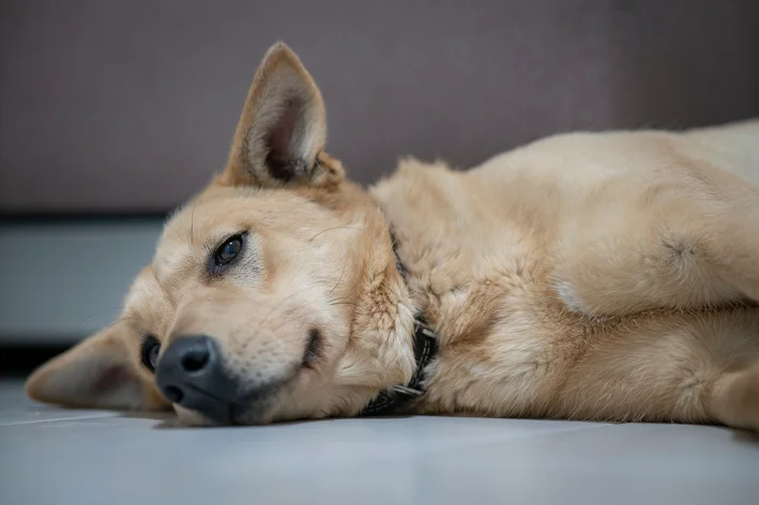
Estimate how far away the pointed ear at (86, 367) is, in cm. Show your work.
Edges: (25, 385), (153, 385)
Real size ≈ 7.2 cm
Apparent size = 153 − 25 = 128 px
Focal length ≈ 1790 px
Depth = focal length × real size / apparent size = 1790 × 7.2 / 128 = 100.7 cm
